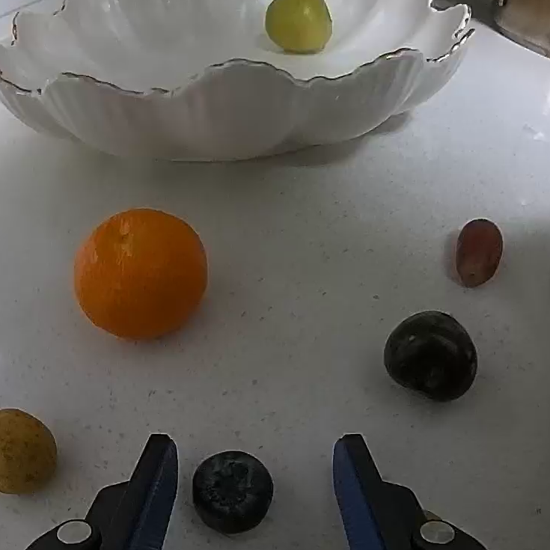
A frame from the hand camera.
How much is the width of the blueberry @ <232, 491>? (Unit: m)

I'd say 0.021 m.

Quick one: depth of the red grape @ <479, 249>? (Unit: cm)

That's 16.0 cm.

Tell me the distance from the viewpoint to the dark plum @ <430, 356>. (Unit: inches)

About 5.0 in from the camera.

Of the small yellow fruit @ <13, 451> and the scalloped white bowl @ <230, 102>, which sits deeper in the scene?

It's the scalloped white bowl.

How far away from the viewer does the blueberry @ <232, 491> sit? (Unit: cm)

About 11.3 cm from the camera.

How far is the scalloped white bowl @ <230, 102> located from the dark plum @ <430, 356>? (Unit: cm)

Around 10.7 cm.

